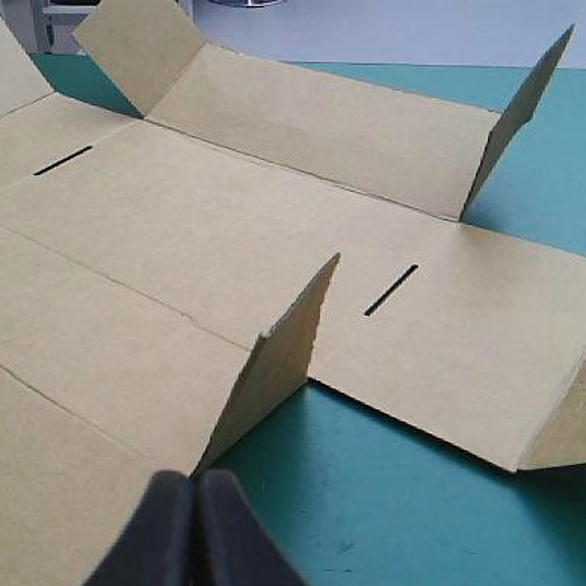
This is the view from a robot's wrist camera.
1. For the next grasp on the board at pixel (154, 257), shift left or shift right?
left
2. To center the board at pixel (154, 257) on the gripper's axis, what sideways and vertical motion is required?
2 cm to the left; 5 cm down
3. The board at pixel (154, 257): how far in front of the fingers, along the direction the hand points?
35 cm
